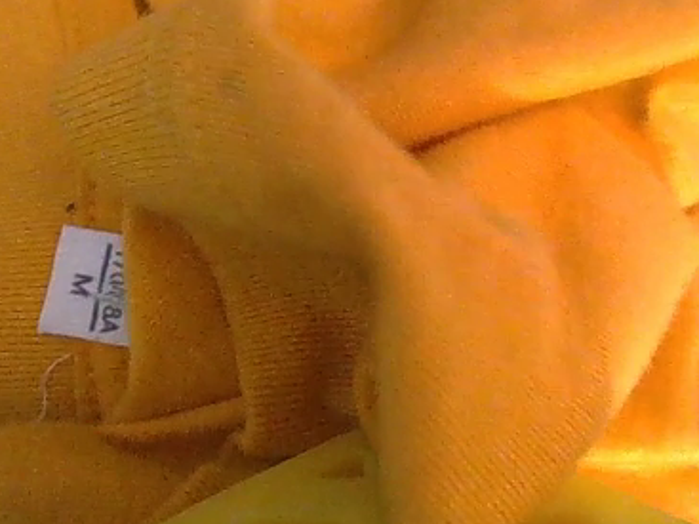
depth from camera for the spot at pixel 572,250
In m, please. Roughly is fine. Around 0.08 m.
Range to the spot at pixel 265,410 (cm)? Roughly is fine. It's about 9 cm away.
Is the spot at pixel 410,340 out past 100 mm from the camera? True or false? false
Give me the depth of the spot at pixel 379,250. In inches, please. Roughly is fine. About 3 in.
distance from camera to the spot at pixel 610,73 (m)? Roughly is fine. Close to 0.09 m.
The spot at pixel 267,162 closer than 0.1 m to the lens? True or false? true
